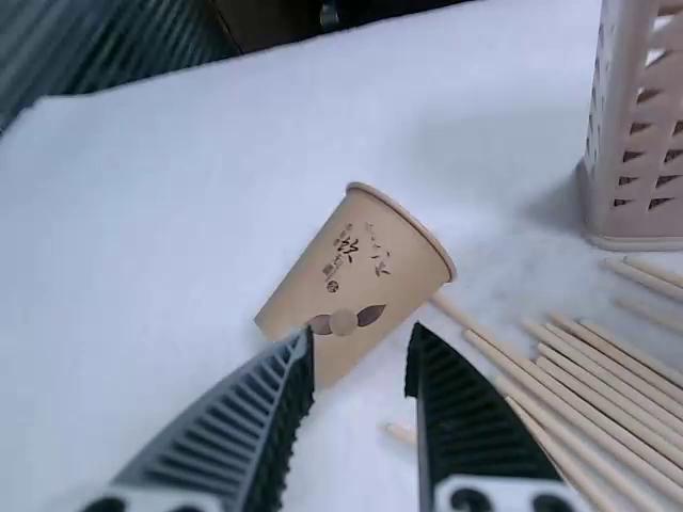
Query: Which has the larger depth value, point <189, 360> or the paper cup at <356, 280>? Answer in a sentence.
Result: Comparing how far point <189, 360> and the paper cup at <356, 280> are from the camera, the farther is point <189, 360>.
Query: Which has the larger depth value, point <624, 54> or point <261, 222>? Answer in a sentence.
Result: Comparing how far point <624, 54> and point <261, 222> are from the camera, the farther is point <261, 222>.
Query: Which has the larger depth value, point <505, 376> or point <469, 432>? Answer in a sentence.
Result: Comparing how far point <505, 376> and point <469, 432> are from the camera, the farther is point <505, 376>.
Query: At what distance from the camera does point <256, 309> appear? Report lengths in m. No need to be exact. Answer in a sentence.
Result: From where the picture was taken, point <256, 309> is about 0.27 m away.
Query: I'd like the distance from the camera to point <124, 432>. Report lengths in m. No need to be exact. Answer in a sentence.
Result: The depth of point <124, 432> is 0.25 m.
Query: what is distance between the paper cup at <356, 280> and point <256, 309>
Report lengths in m. No need to be exact. Answer in a sentence.
Result: The Euclidean distance from the paper cup at <356, 280> to point <256, 309> measures 0.09 m.
Query: what is distance between point <624, 54> and point <189, 360>
Report lengths in m. No need to be exact. Answer in a sentence.
Result: Between point <624, 54> and point <189, 360>, the distance is 0.24 m.
